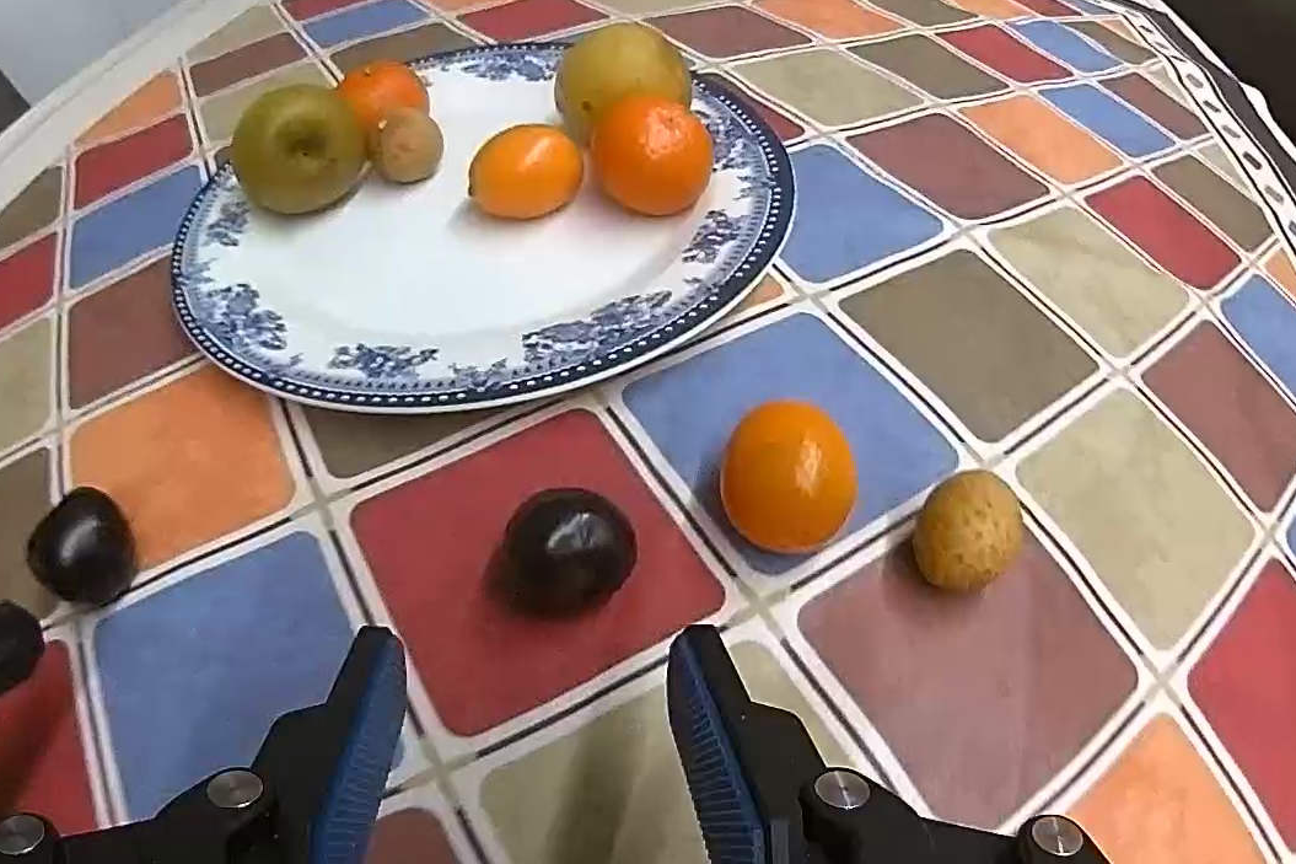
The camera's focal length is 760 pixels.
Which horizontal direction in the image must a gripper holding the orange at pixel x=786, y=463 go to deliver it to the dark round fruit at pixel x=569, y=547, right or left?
left

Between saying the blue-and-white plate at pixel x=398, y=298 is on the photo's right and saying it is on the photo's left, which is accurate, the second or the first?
the second

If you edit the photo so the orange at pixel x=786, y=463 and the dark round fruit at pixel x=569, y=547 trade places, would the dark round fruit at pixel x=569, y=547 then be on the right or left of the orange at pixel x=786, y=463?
right

